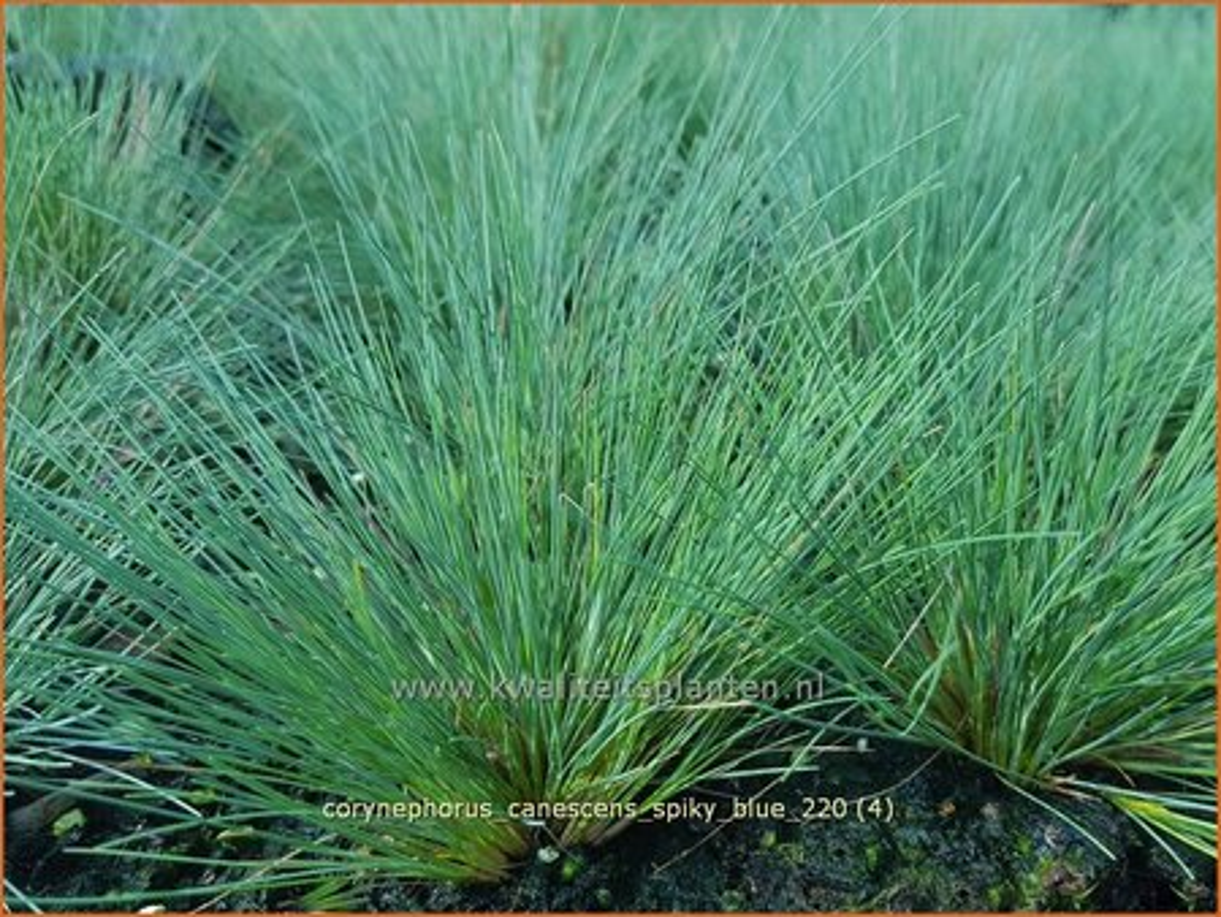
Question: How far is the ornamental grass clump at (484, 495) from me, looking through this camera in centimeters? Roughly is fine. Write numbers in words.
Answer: Fifty-two centimetres

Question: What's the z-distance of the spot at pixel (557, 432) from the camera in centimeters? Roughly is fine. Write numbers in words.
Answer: Fifty-four centimetres

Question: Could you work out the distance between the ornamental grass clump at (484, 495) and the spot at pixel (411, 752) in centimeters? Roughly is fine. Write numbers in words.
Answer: Seven centimetres

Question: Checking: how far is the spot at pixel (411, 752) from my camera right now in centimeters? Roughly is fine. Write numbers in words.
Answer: Fifty-one centimetres

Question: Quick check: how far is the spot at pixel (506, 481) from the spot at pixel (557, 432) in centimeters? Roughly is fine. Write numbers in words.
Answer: Two centimetres

